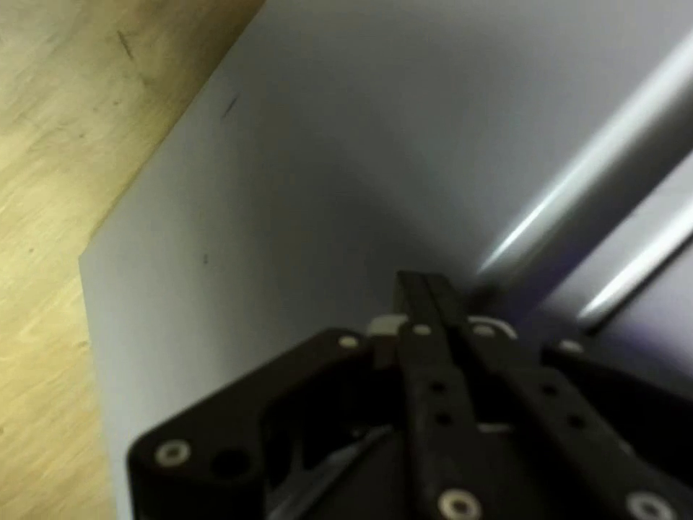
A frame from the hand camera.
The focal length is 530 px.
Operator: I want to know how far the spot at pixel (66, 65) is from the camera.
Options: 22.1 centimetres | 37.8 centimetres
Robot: 37.8 centimetres
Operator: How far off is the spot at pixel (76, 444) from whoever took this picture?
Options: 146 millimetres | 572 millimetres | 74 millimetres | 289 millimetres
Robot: 572 millimetres
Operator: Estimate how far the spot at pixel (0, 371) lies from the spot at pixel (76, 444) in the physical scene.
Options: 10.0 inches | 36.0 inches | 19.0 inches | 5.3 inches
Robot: 5.3 inches
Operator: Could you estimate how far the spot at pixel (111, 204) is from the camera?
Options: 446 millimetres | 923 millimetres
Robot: 446 millimetres
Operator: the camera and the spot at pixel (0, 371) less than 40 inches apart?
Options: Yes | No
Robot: Yes
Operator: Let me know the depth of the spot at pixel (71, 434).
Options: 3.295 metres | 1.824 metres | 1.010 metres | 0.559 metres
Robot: 0.559 metres
